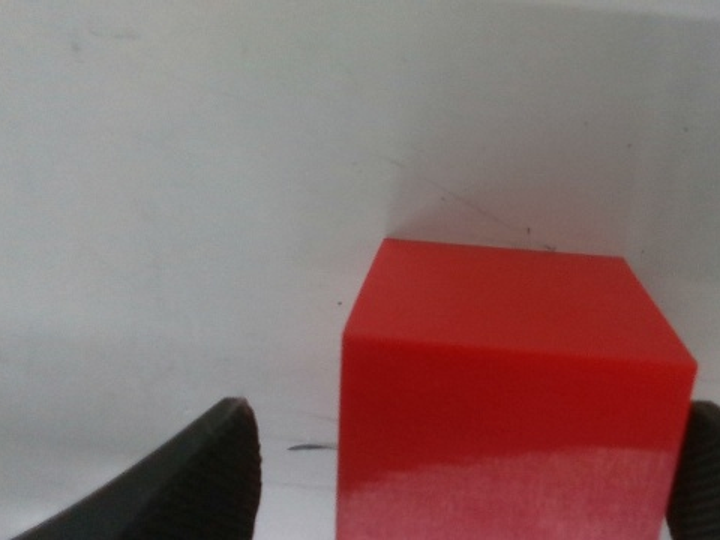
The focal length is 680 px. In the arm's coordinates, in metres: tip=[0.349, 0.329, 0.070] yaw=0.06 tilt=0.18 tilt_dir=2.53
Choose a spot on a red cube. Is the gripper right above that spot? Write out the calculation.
Red cube: at (513, 374)
Going straight down, the gripper lands at: (463, 449)
Error right in the image ≈ 0.008 m
Error up in the image ≈ 0.019 m
Image right, in the arm's axes = (cos(yaw), sin(yaw)) = (cos(0.06), sin(0.06)) = (0.998, 0.060)
Image up, in the arm's axes = (-sin(yaw), cos(yaw)) = (-0.060, 0.998)
Move = error right × image right + error up × image up = 0.008 × (0.998, 0.060) + 0.019 × (-0.060, 0.998) = (0.007, 0.019) m
Target = tip + move = (0.349, 0.329) + (0.007, 0.019) = (0.356, 0.348) m
Length of the move = √(0.007² + 0.019²) = 0.02025 m
Lined up (within 0.02 m)? 0.02025 ≥ 0.02, so no
